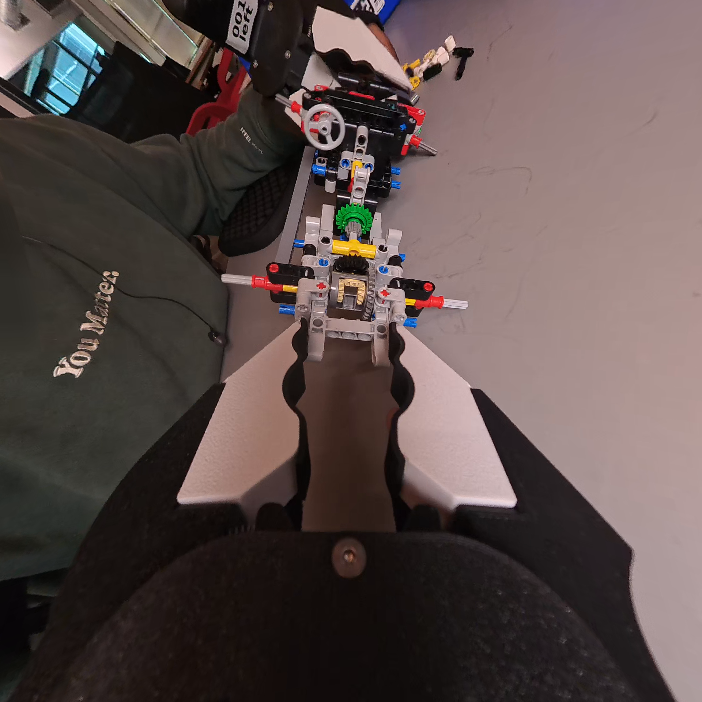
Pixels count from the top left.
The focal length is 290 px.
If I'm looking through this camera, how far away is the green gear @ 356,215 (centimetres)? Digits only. 16.4
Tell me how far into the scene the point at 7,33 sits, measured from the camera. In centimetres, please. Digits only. 367.5
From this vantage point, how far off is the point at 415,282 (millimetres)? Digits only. 153
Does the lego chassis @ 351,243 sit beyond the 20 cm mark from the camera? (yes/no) no
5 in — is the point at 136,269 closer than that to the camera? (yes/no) no
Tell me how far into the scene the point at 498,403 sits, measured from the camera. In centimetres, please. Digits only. 14.3
